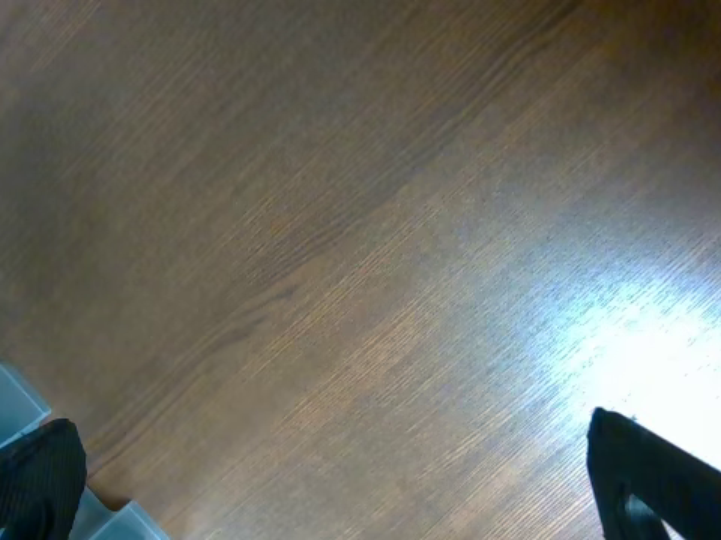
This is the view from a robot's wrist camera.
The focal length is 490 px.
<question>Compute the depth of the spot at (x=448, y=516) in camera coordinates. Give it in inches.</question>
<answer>15.8 inches</answer>
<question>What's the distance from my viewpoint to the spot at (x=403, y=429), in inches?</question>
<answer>15.7 inches</answer>
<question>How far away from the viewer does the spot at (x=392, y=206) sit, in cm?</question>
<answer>38.9 centimetres</answer>
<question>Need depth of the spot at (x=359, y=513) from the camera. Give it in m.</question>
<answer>0.401 metres</answer>
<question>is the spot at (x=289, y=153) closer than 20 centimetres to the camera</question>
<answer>no</answer>
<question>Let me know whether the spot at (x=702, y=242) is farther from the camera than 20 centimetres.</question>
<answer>yes</answer>
